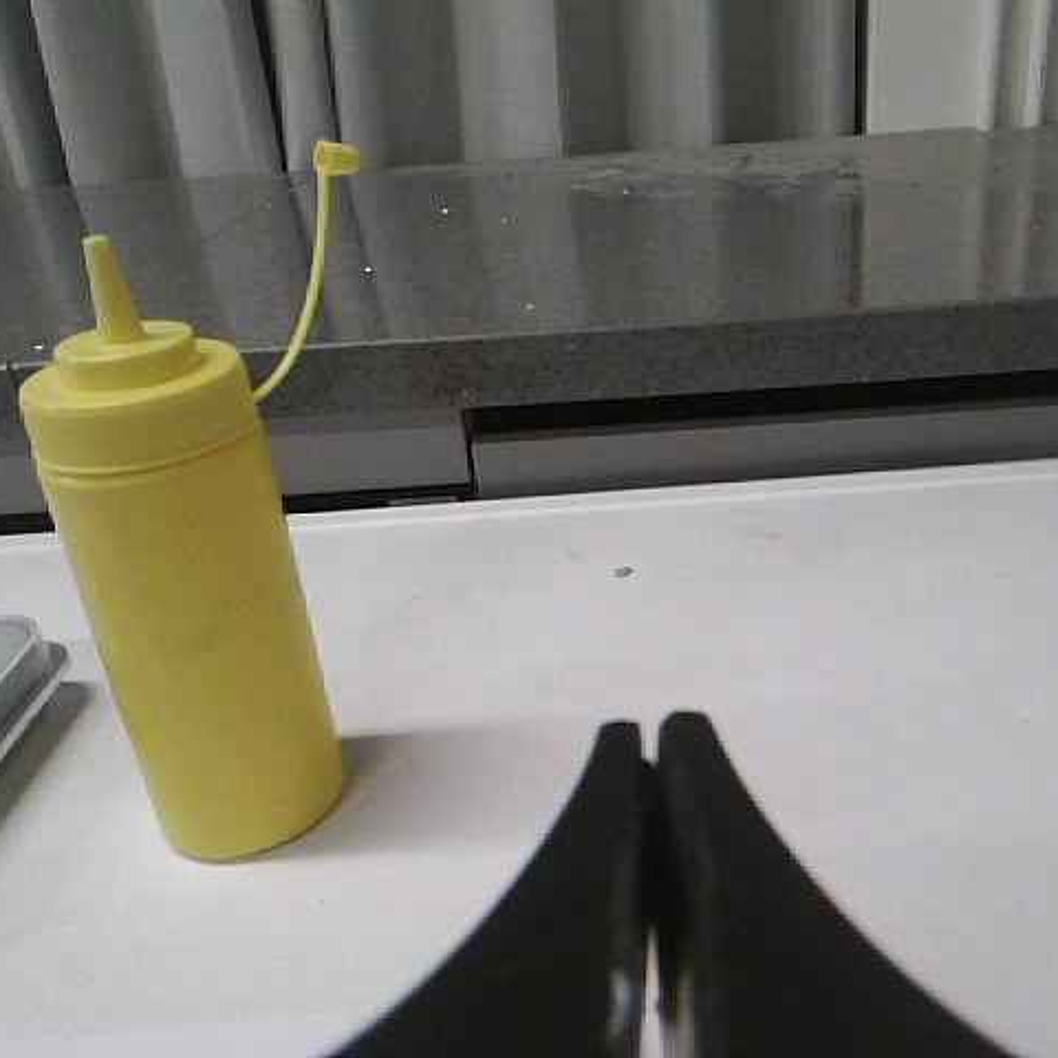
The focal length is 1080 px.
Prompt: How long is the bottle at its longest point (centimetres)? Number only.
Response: 20.1

